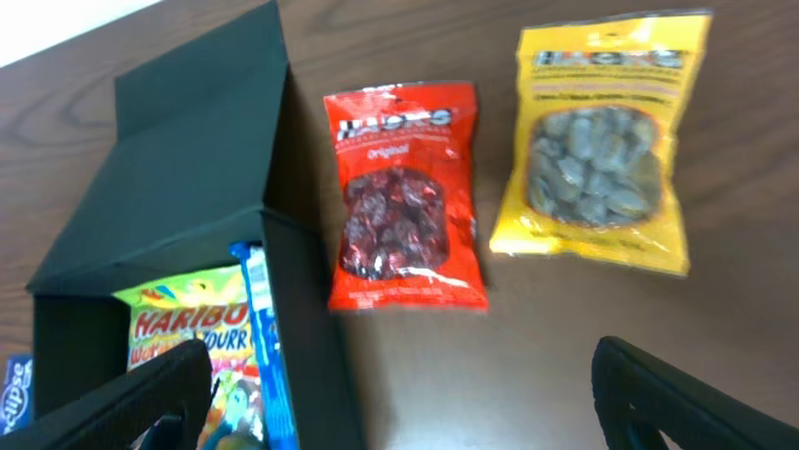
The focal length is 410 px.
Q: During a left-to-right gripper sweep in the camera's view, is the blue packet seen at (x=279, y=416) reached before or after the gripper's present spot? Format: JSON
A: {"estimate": "before"}
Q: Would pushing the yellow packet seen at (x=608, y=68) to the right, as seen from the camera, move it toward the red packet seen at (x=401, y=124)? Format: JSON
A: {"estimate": "no"}
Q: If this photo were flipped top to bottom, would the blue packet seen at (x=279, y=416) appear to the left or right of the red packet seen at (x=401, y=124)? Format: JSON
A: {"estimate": "left"}
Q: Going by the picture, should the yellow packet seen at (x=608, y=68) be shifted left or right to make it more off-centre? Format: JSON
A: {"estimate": "right"}
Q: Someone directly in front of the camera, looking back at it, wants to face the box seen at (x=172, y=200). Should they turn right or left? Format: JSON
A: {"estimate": "right"}
